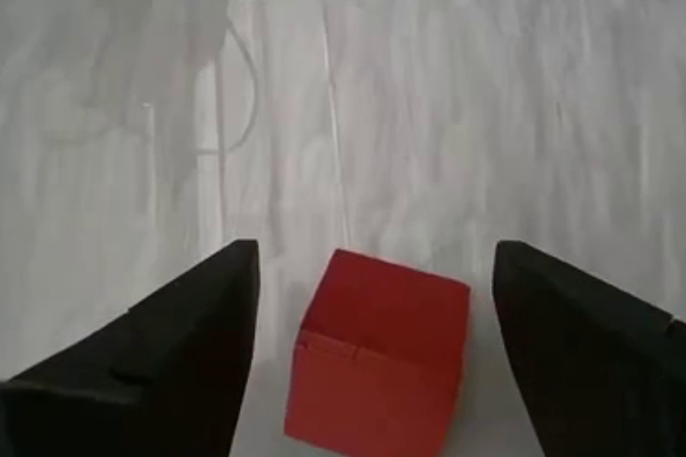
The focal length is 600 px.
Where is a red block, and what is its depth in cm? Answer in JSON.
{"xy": [382, 333], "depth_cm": 10.9}
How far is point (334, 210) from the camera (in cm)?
13.7
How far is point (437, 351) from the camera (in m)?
0.107
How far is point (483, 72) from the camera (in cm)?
14.2
